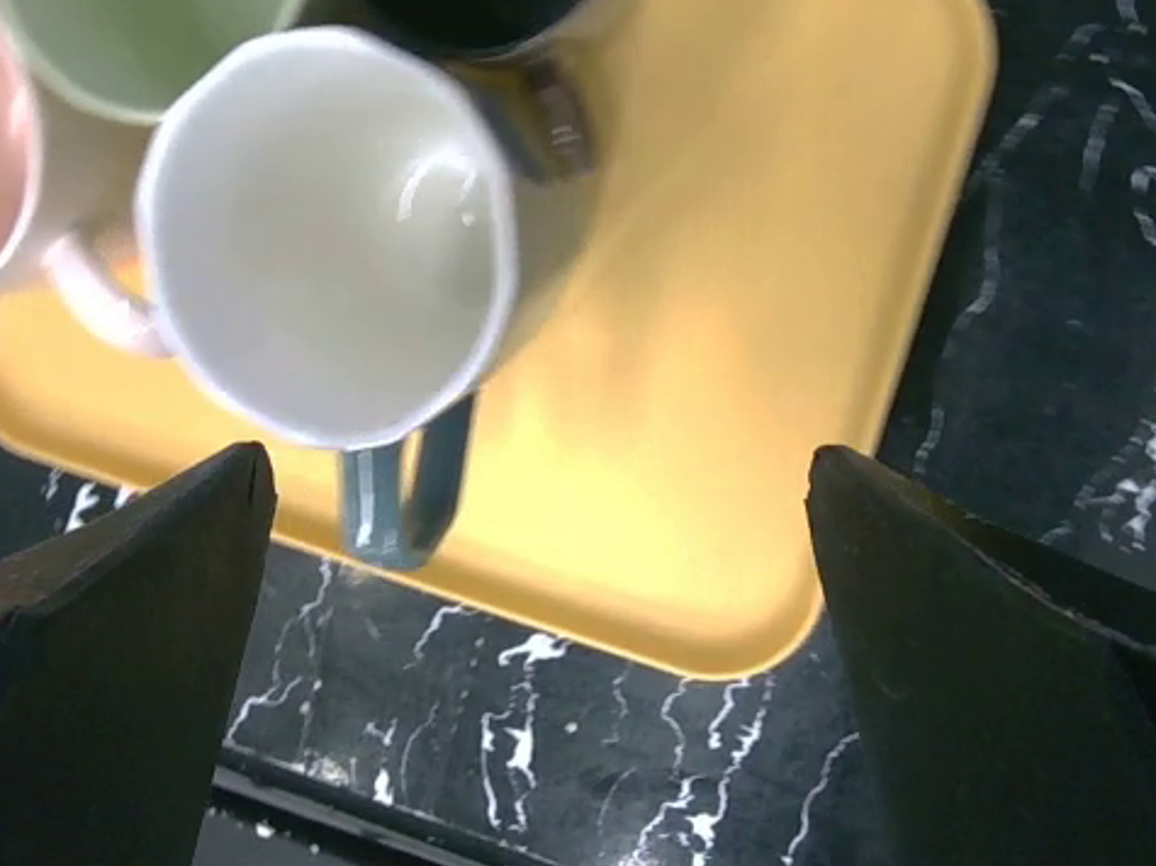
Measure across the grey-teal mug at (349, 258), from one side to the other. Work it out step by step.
Actual span ≈ 8.2 cm
Edge pixels: (199, 84), (468, 395)
Apparent span = √((468 − 199)² + (395 − 84)²) = 411 px
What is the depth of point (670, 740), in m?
0.313
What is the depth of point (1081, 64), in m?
0.254
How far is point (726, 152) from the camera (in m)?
0.276
